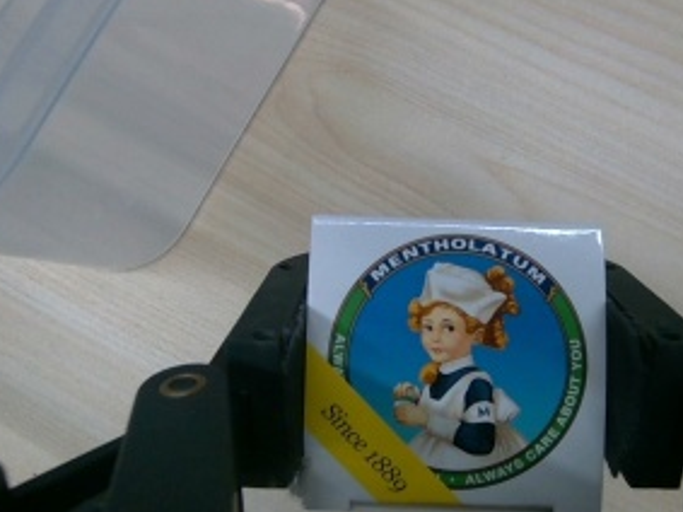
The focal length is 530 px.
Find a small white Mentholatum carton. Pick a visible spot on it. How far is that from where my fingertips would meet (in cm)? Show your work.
Where the fingertips would meet: pixel (438, 291), depth ≈ 11.2 cm
Small white Mentholatum carton: pixel (457, 339), depth ≈ 7.1 cm
Ahead = object depth - fingertip depth = 7.1 - 11.2 = -4.1 cm
Right of the fingertips ≈ -0.1 cm
Down from the fingertips ≈ 0.4 cm
Total distance = sqrt(ahead^2 + right^2 + down^2) = sqrt((-4.1)^2 + (-0.1)^2 + 0.4^2) = 4.1 cm
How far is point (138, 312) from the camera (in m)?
0.19
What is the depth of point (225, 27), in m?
0.20
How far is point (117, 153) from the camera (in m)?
0.20
